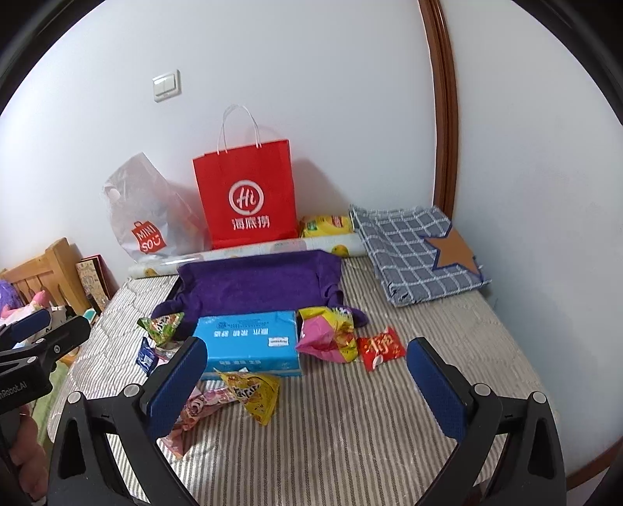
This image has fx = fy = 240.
Estimate the camera's range to the spot at pixel (204, 228). -> 61.8 cm.
Say whether the striped bed at pixel (351, 428) sits closer to the lens than the spot at pixel (347, 271) does. Return a boolean. -> True
Let me know the depth of the spot at pixel (175, 218). -> 52.1 cm.
Between the spot at pixel (229, 106) and the striped bed at pixel (351, 428), how far is it? -> 73.6 cm.
